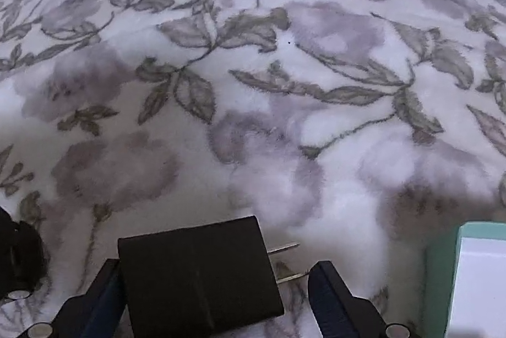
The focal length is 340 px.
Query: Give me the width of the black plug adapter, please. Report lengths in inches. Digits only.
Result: 2.0
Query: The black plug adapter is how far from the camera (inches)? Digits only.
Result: 4.2
